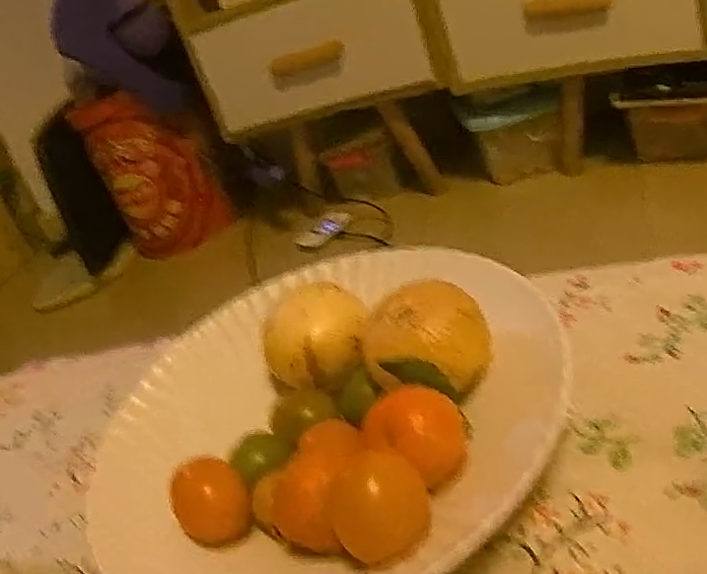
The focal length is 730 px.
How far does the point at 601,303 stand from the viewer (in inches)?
13.15

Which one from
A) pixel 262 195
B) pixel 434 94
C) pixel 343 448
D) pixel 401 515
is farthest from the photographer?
pixel 262 195

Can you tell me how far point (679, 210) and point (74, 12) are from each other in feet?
3.37

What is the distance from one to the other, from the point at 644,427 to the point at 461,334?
0.261ft

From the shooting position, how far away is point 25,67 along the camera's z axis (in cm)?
156.9

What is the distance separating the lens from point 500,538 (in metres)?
0.24

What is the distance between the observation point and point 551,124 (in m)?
1.11

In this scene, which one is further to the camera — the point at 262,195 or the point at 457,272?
the point at 262,195

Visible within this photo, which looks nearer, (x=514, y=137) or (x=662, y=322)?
(x=662, y=322)

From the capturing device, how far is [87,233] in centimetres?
139.3

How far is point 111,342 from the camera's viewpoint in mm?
1248

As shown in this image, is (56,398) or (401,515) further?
(56,398)

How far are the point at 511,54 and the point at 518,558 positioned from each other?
910 mm

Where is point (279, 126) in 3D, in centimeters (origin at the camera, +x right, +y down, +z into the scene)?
(-12.7, -26.4, 118.7)

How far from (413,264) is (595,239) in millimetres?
682

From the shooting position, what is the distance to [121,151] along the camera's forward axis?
132.3 cm

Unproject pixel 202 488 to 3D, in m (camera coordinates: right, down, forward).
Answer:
(-0.060, 0.074, 0.271)

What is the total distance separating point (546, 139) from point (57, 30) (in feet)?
2.76

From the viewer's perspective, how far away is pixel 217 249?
136.7 cm

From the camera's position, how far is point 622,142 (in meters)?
1.15

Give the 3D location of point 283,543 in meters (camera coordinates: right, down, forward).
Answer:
(-0.030, 0.097, 0.272)

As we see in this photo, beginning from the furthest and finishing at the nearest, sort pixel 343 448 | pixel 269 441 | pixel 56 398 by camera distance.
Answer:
1. pixel 56 398
2. pixel 269 441
3. pixel 343 448

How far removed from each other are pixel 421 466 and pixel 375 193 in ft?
3.46
